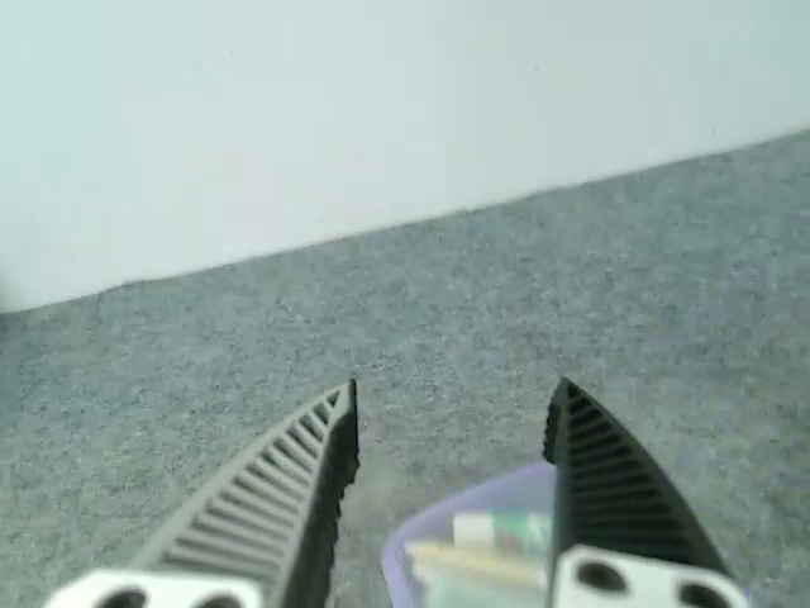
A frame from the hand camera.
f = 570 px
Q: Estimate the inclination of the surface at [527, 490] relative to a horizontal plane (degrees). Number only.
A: 3
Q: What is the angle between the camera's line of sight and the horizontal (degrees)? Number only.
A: 41
